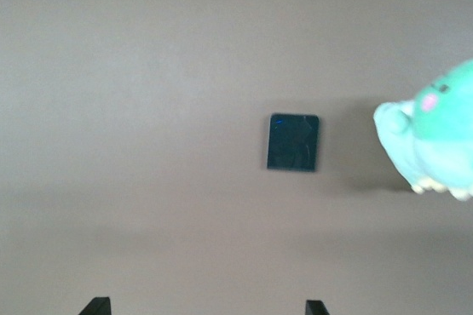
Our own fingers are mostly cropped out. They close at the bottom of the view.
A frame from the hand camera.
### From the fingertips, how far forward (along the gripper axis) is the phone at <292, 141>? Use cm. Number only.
34

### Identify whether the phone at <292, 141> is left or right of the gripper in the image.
right

